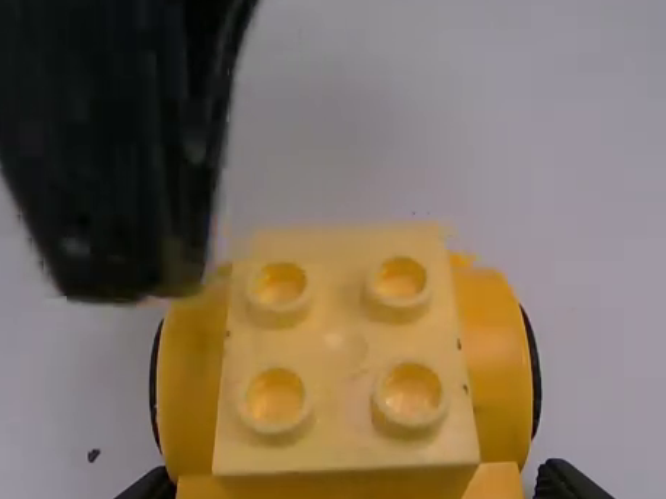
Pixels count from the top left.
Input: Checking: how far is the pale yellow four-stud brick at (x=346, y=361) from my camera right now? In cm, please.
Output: 7.2 cm
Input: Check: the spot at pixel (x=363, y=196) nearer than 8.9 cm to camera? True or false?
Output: False
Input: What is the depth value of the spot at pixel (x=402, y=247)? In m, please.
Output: 0.082 m
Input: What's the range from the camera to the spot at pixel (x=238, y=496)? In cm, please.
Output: 7.2 cm
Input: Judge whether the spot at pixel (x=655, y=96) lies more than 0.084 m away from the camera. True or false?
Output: True
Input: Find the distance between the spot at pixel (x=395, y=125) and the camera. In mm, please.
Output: 159 mm
